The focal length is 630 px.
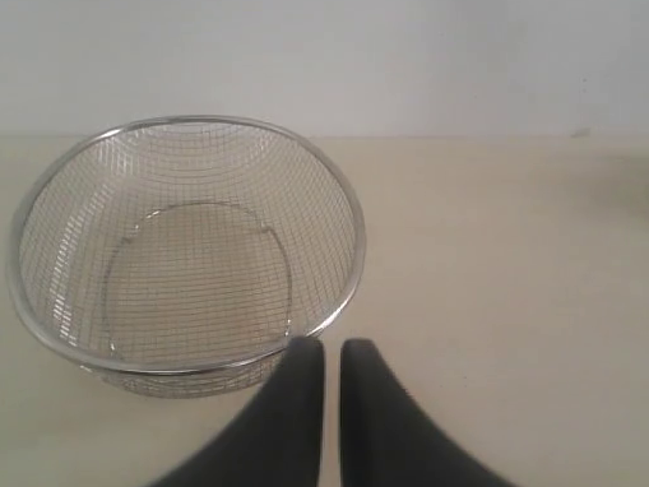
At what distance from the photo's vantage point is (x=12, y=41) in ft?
1.991

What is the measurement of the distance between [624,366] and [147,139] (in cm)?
41.4

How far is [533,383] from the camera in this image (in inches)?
14.27

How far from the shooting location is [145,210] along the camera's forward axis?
0.537m

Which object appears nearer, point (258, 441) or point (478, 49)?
point (258, 441)

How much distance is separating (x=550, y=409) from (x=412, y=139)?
1.224 ft

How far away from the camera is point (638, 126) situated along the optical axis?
0.695 m

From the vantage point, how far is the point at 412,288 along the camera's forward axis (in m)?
0.433

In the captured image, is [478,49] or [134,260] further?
[478,49]

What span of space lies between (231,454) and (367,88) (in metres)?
0.605

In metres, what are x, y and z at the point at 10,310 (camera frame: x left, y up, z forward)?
(0.208, -0.044, 0.428)

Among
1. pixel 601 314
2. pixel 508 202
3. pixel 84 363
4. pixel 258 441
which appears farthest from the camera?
pixel 508 202

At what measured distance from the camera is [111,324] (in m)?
0.415

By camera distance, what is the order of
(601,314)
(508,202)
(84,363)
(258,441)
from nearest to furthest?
(258,441), (84,363), (601,314), (508,202)

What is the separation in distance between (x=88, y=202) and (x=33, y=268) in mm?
113

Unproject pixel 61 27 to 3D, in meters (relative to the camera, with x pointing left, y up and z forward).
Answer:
(0.246, 0.203, 0.601)

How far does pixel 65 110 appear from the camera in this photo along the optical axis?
0.654 m

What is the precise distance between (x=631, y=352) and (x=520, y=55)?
362 millimetres

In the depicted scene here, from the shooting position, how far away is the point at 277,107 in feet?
2.179

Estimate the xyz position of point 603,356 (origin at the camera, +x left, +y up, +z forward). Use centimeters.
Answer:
(-17.0, -6.9, 38.1)

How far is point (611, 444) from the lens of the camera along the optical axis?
0.327m

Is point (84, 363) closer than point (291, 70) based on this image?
Yes

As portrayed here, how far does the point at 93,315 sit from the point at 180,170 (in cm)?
18.1
